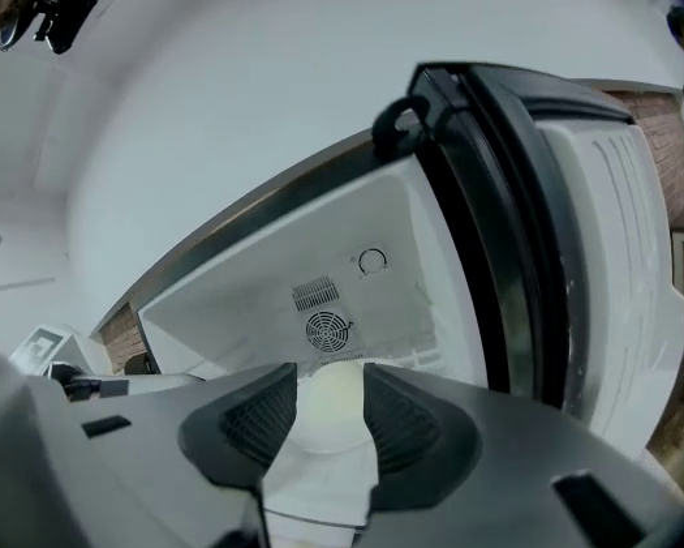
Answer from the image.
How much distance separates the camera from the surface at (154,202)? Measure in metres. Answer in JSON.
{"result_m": 0.498}

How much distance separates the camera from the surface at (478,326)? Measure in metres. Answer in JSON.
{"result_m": 0.109}

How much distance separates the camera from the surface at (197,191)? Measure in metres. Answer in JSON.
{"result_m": 0.455}

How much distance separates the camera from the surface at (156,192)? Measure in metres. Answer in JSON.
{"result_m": 0.491}

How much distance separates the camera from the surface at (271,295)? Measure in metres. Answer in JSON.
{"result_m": 0.371}

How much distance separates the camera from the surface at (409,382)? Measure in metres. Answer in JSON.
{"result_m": 0.081}

